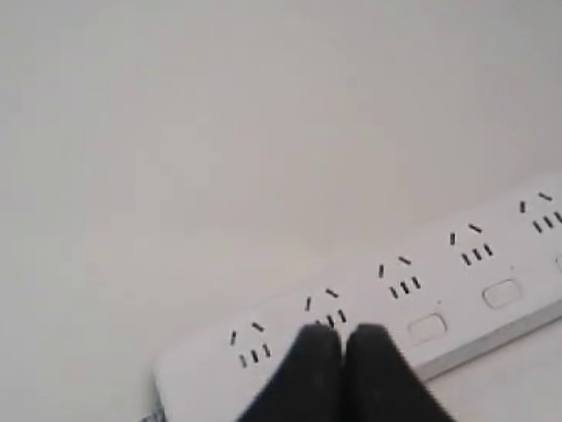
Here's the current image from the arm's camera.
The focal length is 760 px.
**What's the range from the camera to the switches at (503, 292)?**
38.6 centimeters

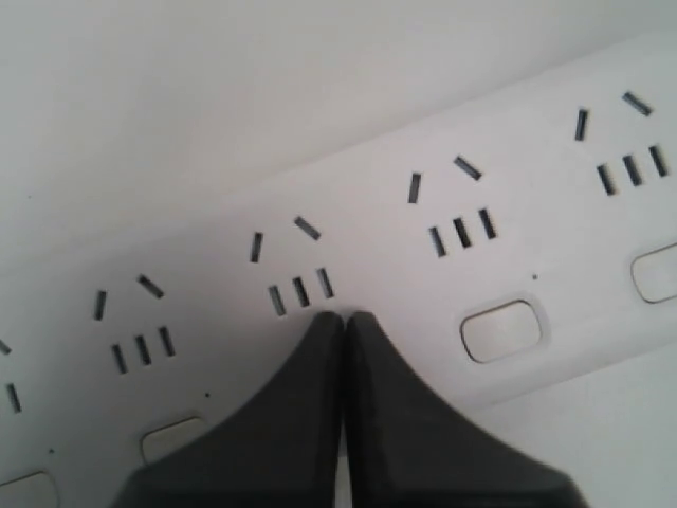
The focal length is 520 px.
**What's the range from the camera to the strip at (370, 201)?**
12.8 centimeters

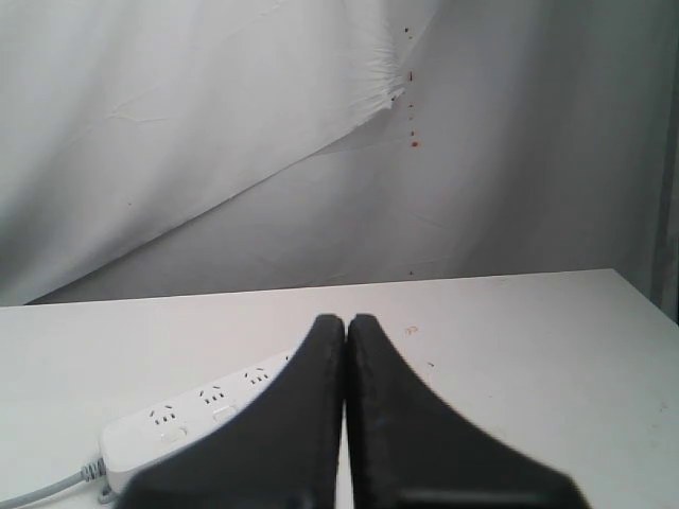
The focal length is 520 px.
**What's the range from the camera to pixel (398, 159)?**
91.8 centimeters

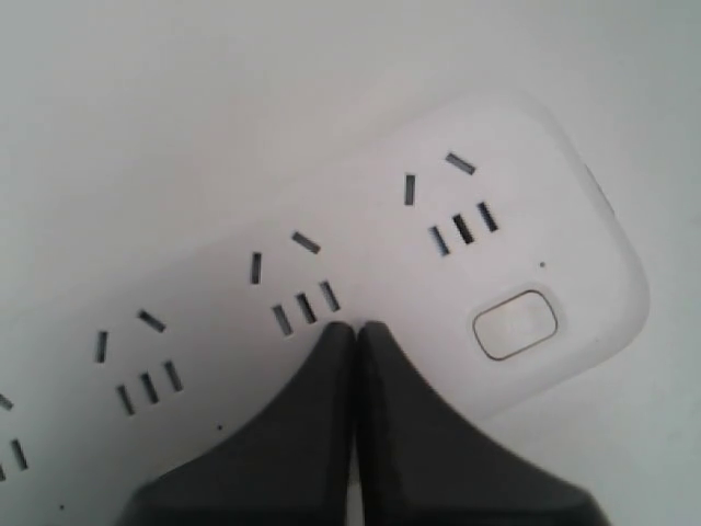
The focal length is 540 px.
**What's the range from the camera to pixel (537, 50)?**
13.8 centimeters

